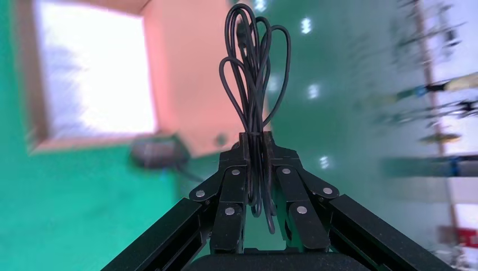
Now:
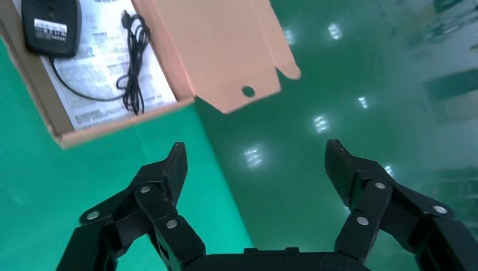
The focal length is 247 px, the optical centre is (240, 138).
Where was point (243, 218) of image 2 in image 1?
hidden
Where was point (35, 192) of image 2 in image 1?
[41, 159]
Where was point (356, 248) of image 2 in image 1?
on the gripper
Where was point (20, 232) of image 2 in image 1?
[16, 194]
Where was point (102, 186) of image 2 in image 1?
[104, 170]
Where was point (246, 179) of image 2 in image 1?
hidden
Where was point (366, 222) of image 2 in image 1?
on the gripper
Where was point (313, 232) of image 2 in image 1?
hidden
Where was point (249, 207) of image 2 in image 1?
hidden
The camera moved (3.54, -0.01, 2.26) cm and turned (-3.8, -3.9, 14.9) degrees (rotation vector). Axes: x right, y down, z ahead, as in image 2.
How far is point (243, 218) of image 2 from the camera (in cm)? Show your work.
Match in image 1: hidden, so can't triangulate
Depth by eye ≈ 42.9 cm
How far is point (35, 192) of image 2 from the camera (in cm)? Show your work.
Match in image 1: (41, 159)
Lens distortion: small
Corrected for the turn = (41, 159) rotated by (3.8, 3.9, -14.9) degrees = (78, 188)
Parallax in x = 78 − 35 = 43 px
Pixels from centre = 78 − 240 = -162 px
Depth = (focal length × move right − pixels from centre × move ahead) ÷ parallax = (247 × 3.54 − (-162) × 2.26) ÷ 43 = (874.38 − (-366.12)) ÷ 43 = 1240.5 ÷ 43 = 28.8 cm
